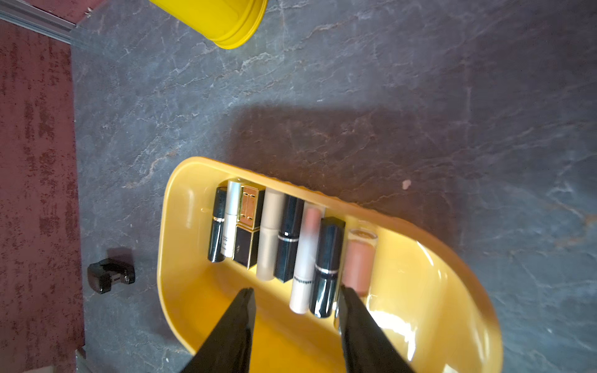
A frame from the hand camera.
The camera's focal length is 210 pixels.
- the lipstick at pixel (332, 226) how wide
No need to be exact.
- 0.02 m.
- What's the depth of the lipstick at pixel (332, 226) in this frame?
A) 0.17 m B) 0.35 m
- A)
